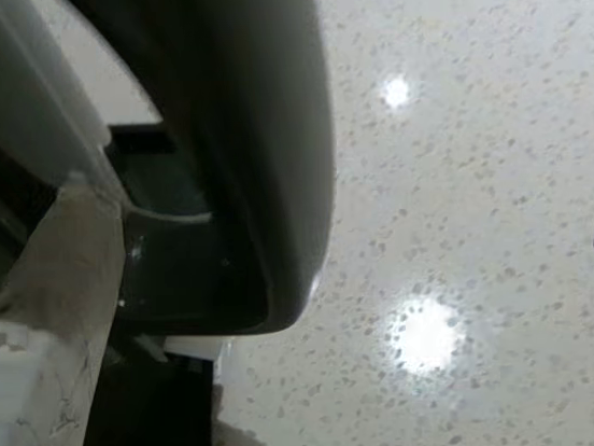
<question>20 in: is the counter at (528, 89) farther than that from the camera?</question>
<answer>No.</answer>
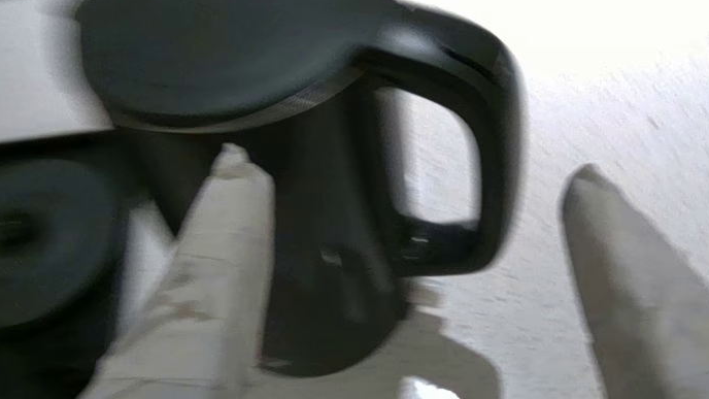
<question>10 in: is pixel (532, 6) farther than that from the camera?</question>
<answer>Yes.</answer>
